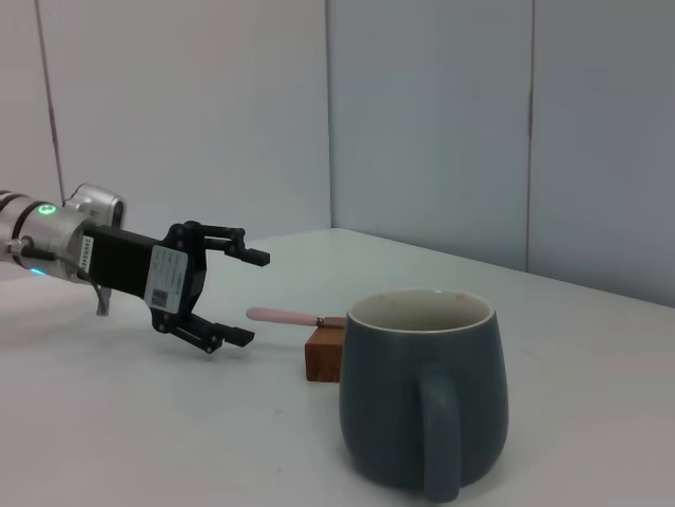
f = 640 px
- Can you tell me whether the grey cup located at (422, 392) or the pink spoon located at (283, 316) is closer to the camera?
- The grey cup
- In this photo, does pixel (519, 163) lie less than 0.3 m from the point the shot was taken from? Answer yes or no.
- No
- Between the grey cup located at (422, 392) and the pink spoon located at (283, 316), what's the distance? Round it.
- ~0.23 m
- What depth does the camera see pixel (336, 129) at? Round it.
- ~1.01 m
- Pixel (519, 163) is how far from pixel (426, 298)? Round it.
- ~0.41 m
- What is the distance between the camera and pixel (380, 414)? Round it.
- ~0.31 m
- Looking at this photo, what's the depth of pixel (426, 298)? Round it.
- ~0.37 m
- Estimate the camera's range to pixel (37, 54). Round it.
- ~0.76 m
